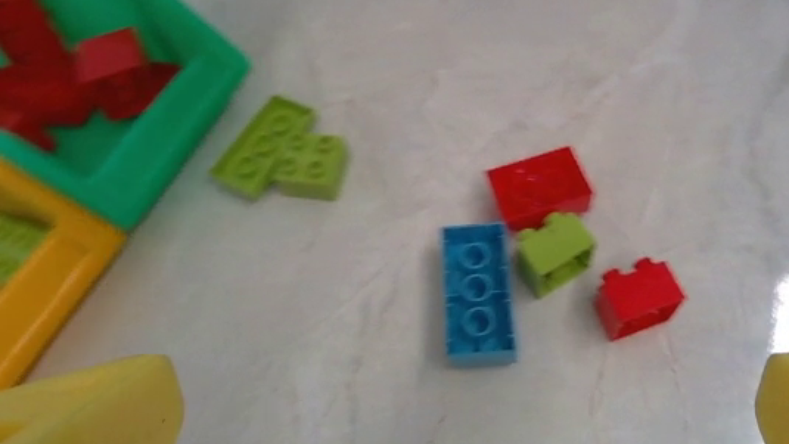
**Pushing the long blue brick @ (481,295) away from the short red brick @ (639,298): left or right, camera view?**
left

**Suppose the long blue brick @ (481,295) and the short red brick @ (639,298) swapped positions. From the camera's view, which side of the long blue brick @ (481,295) would the short red brick @ (639,298) sit on, left or right?**
left

**From the camera's view, which side of the short lime green brick @ (555,250), right or left, is nearer to the gripper?**
left

